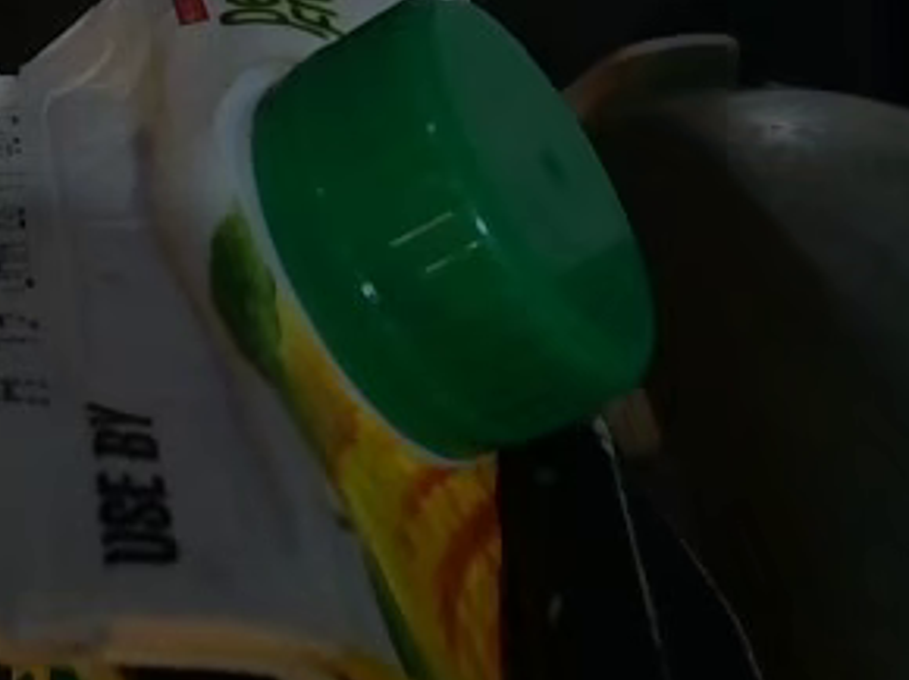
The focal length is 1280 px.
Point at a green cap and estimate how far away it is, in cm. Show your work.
Pixel: (446, 224)
Opposite edges: (345, 41), (557, 428)
Span in pixels = √((557 − 345)² + (428 − 41)²) = 441 px
Real span ≈ 2.5 cm
Depth = focal length × real span / span in pixels = 1280 × 2.5 / 441 = 7.3 cm
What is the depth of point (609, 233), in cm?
7.7
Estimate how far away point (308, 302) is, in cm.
7.0
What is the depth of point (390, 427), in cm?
7.1
